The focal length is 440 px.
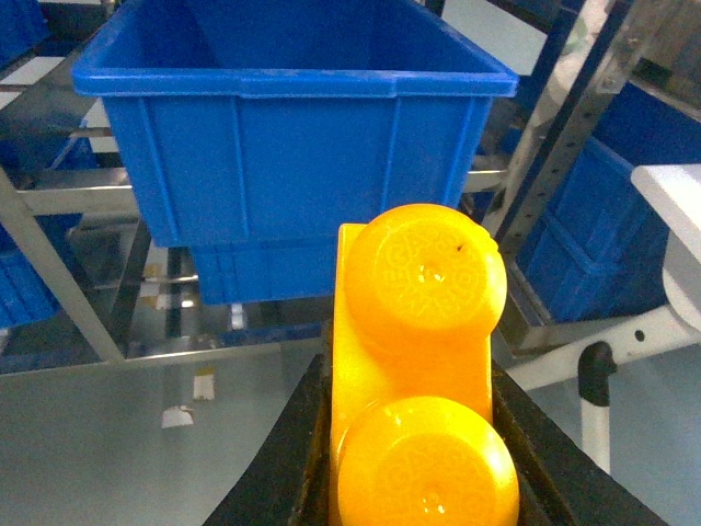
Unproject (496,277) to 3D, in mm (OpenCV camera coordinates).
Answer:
(21, 1, 71)

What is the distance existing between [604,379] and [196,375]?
89.6 centimetres

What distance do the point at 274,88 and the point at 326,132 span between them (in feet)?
0.198

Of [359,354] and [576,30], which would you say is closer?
[359,354]

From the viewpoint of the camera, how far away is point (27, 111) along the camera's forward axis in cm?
56.7

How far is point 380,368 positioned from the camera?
7.7cm

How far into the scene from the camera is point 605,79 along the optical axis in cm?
58.7

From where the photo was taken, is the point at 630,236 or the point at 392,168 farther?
the point at 630,236

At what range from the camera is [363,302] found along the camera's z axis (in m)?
0.072

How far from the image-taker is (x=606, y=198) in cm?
70.8

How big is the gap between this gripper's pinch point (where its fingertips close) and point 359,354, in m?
0.025

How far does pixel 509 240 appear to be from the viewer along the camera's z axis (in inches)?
32.74

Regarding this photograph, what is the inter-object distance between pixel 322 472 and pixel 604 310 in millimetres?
895

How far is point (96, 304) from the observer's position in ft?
2.329

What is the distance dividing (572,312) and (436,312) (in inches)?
34.05

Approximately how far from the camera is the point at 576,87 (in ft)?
1.947

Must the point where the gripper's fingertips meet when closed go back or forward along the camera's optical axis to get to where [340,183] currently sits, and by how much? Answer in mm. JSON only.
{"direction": "forward", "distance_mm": 307}

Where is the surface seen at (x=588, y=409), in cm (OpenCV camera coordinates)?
(35.1, 21.2, 69.3)

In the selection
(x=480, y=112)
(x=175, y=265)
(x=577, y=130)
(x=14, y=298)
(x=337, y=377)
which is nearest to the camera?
(x=337, y=377)

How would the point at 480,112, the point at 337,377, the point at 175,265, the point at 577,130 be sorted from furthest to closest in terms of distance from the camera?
1. the point at 175,265
2. the point at 577,130
3. the point at 480,112
4. the point at 337,377

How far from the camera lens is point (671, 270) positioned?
540mm

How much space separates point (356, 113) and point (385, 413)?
0.330m

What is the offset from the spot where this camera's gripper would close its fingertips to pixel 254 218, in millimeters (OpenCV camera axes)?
(-111, -74, 314)

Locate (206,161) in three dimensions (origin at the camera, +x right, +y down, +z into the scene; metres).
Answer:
(-0.130, -0.092, 0.364)

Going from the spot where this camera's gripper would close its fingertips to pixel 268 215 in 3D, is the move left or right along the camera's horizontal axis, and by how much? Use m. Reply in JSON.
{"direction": "left", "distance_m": 0.097}

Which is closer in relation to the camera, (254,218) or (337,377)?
(337,377)

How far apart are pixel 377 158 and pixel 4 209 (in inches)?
17.46
